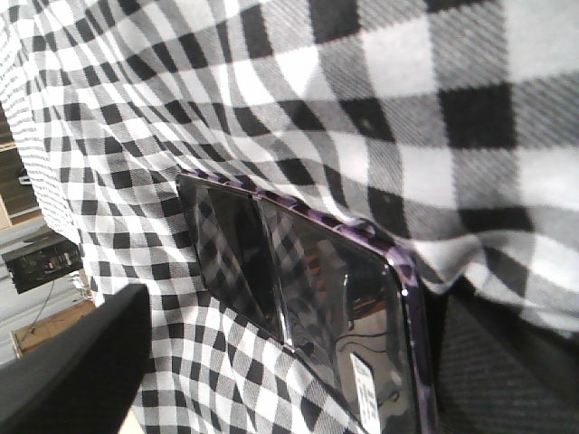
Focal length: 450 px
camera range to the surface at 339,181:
10.7 cm.
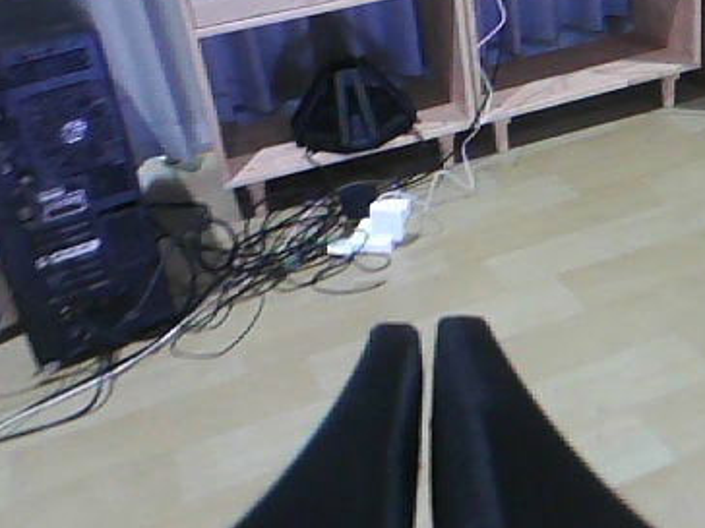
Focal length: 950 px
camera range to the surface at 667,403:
147.4 cm.
